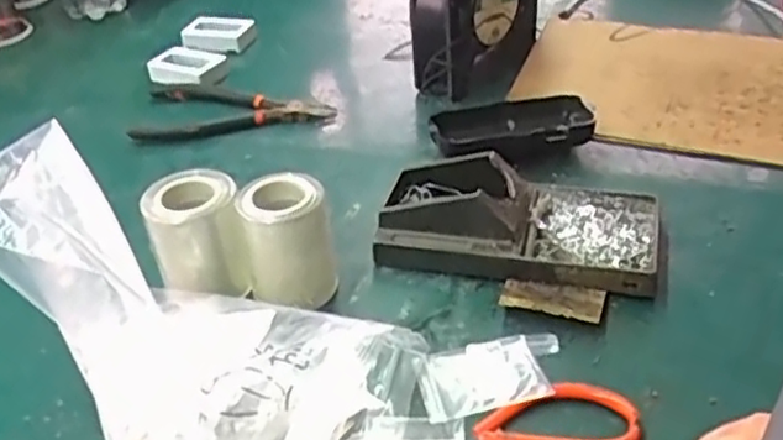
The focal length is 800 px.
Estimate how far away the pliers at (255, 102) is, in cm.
64.5
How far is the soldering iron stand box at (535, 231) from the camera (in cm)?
47.4
